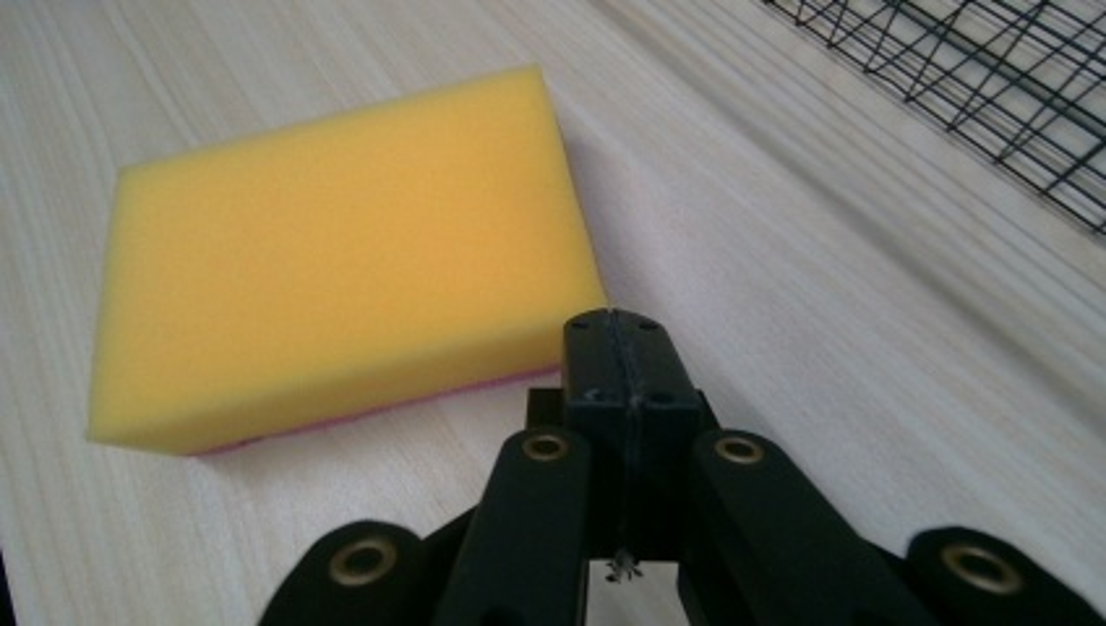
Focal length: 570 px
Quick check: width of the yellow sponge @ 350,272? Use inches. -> Around 3 inches, I'd say.
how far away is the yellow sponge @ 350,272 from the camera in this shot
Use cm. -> About 12 centimetres.
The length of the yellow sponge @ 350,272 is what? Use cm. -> Probably 11 centimetres.
